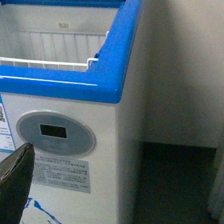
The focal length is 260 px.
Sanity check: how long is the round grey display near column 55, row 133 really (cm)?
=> 10.5cm, roughly.
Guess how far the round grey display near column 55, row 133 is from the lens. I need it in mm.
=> Somewhere near 357mm.
